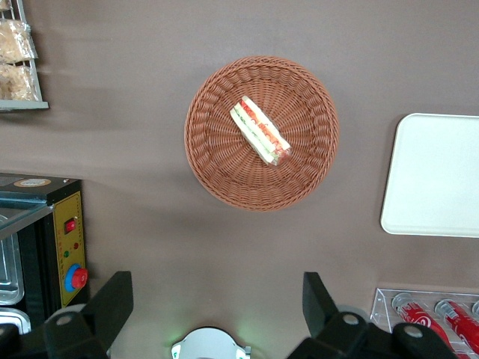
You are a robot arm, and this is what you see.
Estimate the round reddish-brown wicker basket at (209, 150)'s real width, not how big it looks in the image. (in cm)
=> It's about 29.1 cm across.
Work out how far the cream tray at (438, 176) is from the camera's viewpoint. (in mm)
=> I'd say 620 mm.
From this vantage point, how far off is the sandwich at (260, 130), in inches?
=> Maybe 20.0 in.
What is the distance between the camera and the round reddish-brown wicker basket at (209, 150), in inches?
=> Somewhere near 23.7 in.
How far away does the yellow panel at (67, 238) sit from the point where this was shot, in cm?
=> About 58.5 cm.
